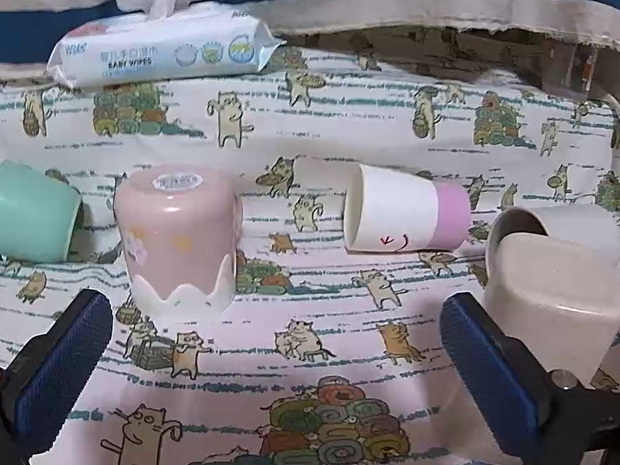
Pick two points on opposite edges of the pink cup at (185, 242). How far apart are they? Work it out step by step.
Physical size ≈ 7.9 cm
Opposite edges: (122, 242), (237, 242)
Apparent size = 237 - 122 = 115 px
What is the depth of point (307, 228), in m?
0.39
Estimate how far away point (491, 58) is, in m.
0.53
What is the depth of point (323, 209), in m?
0.41
